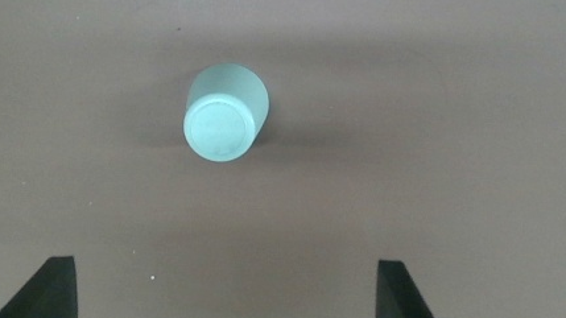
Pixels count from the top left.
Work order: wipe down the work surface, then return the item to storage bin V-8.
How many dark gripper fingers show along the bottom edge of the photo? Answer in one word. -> Two
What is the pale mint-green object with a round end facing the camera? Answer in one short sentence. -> It looks like a plain cup or tumbler.
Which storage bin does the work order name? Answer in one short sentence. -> The work order names storage bin V-8.
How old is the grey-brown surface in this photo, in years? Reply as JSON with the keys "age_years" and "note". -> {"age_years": null, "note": "The photo can't show how old the surface is."}
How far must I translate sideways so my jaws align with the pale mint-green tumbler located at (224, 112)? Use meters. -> Left by 0.019 metres
